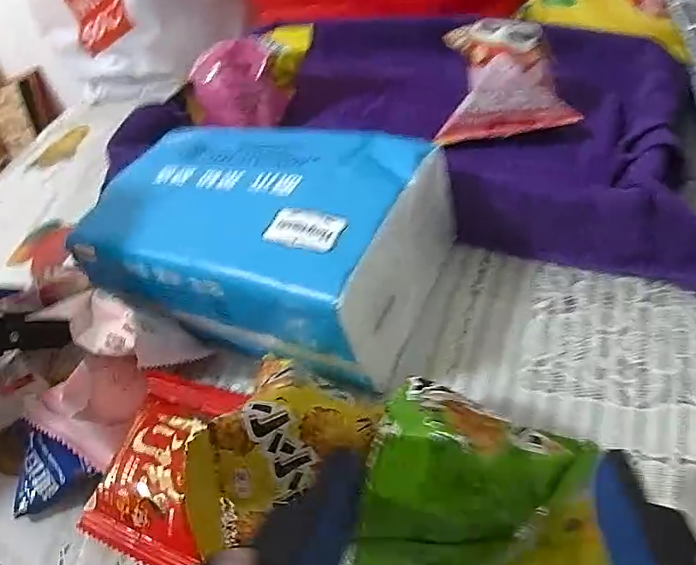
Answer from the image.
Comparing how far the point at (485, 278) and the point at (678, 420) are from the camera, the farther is the point at (485, 278).
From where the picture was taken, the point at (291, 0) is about 42 cm away.
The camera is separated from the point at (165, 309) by 22 cm.
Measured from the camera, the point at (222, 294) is 18 cm away.
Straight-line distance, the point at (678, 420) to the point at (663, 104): 17 cm.
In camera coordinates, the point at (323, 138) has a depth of 21 cm.
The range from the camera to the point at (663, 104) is 22 cm.
